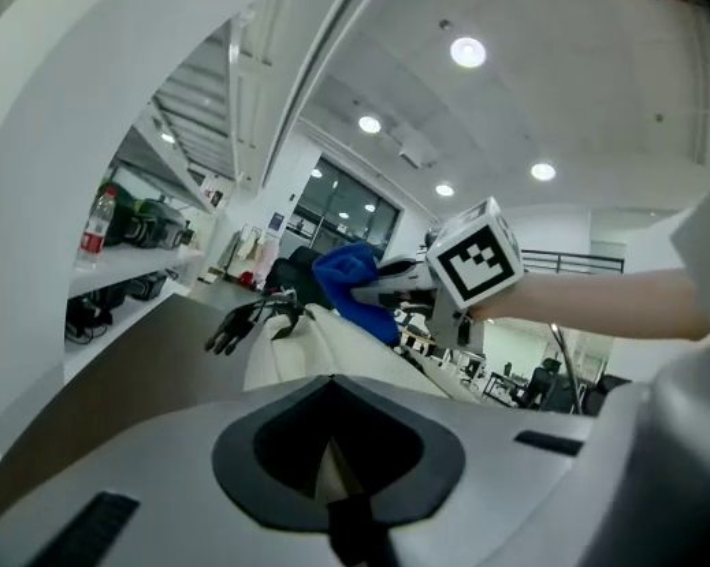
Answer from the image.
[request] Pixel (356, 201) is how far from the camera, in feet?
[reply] ~20 ft
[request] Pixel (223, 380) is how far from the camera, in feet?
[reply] ~1 ft
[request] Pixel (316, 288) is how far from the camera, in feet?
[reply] ~5 ft
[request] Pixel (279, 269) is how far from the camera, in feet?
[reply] ~4 ft
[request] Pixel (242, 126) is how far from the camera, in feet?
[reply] ~7 ft
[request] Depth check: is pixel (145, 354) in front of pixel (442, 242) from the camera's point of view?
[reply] no
